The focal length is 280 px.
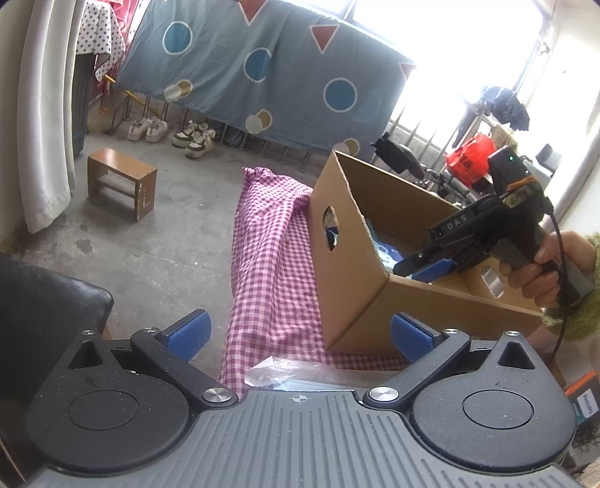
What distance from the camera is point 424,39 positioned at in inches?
55.86

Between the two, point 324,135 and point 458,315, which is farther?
point 324,135

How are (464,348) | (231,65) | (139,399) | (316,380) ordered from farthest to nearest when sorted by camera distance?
(231,65), (316,380), (464,348), (139,399)

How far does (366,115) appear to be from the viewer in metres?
1.600

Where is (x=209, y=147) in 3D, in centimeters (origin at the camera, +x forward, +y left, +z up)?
(153.1, 55.0, 59.1)

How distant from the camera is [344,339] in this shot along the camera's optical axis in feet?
0.861

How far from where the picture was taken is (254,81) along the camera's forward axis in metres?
1.436

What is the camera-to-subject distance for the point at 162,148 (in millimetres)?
1405

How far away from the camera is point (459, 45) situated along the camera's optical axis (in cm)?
141.9

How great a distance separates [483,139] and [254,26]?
4.689ft

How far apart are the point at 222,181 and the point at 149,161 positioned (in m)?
0.413

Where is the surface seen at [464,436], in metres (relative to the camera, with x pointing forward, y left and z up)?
(0.042, -0.034, -0.039)

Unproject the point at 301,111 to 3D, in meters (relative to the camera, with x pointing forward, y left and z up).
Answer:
(1.578, 0.002, 0.828)

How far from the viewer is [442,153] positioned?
1.802 metres

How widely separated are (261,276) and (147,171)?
32.84 inches

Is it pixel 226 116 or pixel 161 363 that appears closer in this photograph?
pixel 161 363

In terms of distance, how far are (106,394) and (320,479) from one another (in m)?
0.053

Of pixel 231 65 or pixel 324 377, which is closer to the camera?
pixel 324 377

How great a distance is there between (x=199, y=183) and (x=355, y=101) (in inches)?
41.10

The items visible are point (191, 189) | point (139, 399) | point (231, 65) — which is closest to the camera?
point (139, 399)

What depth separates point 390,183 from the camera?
464mm

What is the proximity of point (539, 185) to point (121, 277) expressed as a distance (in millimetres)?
965

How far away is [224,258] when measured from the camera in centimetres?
98.0
